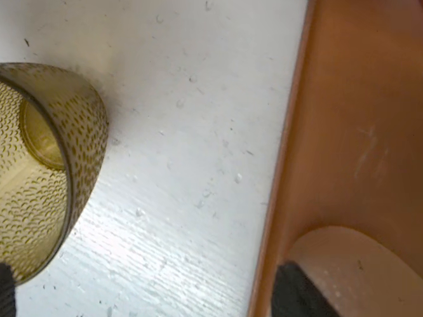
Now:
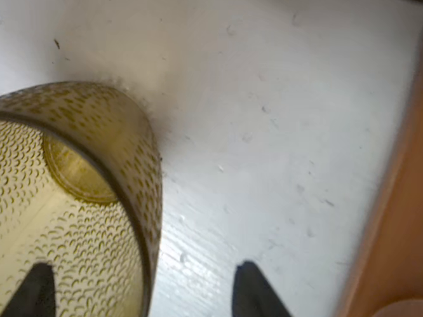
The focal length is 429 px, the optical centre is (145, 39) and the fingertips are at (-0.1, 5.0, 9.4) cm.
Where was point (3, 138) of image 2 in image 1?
out of view
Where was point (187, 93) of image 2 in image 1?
[130, 72]
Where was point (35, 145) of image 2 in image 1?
[12, 122]
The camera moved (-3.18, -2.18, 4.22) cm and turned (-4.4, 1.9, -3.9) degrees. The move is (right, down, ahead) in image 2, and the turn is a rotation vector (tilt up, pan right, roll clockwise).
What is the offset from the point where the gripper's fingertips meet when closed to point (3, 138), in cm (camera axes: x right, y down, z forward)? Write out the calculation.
Same point in image 1: out of view, so can't triangulate
Depth by eye ≈ 15.9 cm
Right of the camera ≈ -5.3 cm
Down from the camera ≈ 3.5 cm
From the fingertips = (right, down, depth) − fingertips = (-5.3, 3.5, 15.9) − (-0.1, 5.0, 9.4) = (-5.2, -1.5, 6.5) cm
Between the fingers? no
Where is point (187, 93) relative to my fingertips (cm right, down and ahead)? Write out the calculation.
Same point in image 1: (130, 72)
Lens distortion: small
With the camera's turn undone = (130, 72) rotated by (4.4, -1.9, 3.9) degrees = (115, 37)
Parallax in x = 115 − 187 = -72 px
Pixels from centre = 115 − 145 = -30 px
Depth = (focal length × move right − pixels from centre × move ahead) / parallax = (429 × (-3.18) − (-30) × 4.22) / (-72) = (-1364.22 − (-126.6)) / (-72) = -1237.62 / (-72) = 17.2 cm
Right of the camera ≈ 1.7 cm
Down from the camera ≈ 2.0 cm
From the fingertips = (right, down, depth) − fingertips = (1.7, 2.0, 17.2) − (-0.1, 5.0, 9.4) = (1.8, -3.0, 7.8) cm
Between the fingers? no
